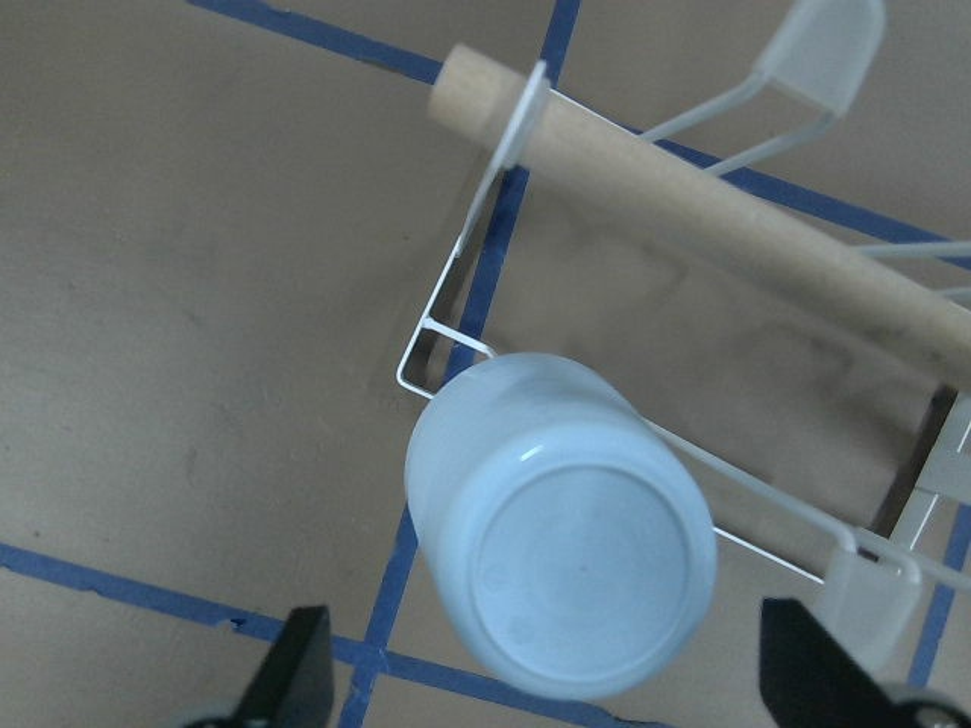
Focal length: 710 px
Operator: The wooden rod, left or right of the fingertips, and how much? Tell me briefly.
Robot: Estimate: 0.6 cm to the right.
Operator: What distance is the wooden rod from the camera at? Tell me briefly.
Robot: It's about 12.0 cm away.
